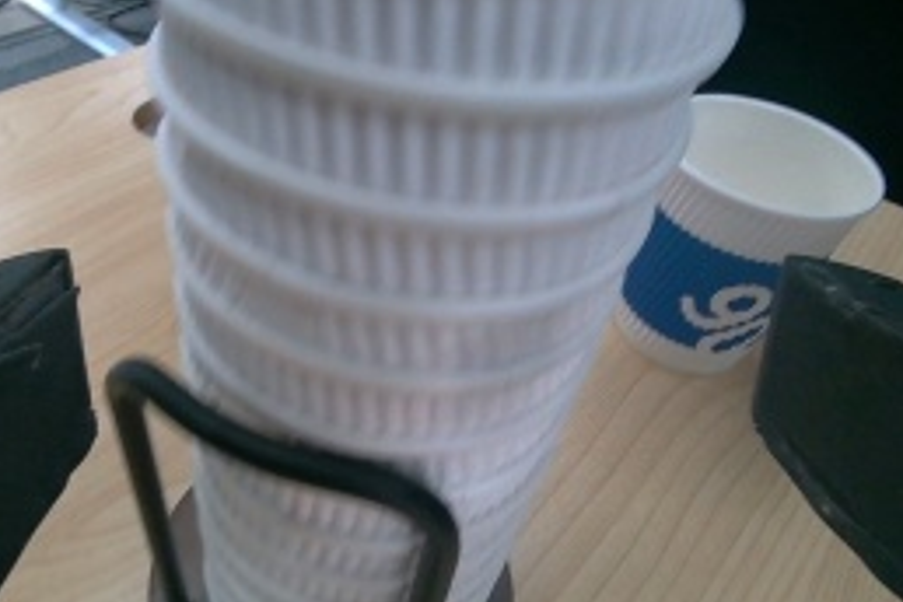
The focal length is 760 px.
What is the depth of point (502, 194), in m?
0.08
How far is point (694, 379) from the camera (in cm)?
31.4
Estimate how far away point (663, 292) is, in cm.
29.3
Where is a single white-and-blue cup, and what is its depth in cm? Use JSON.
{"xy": [743, 253], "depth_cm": 26.2}
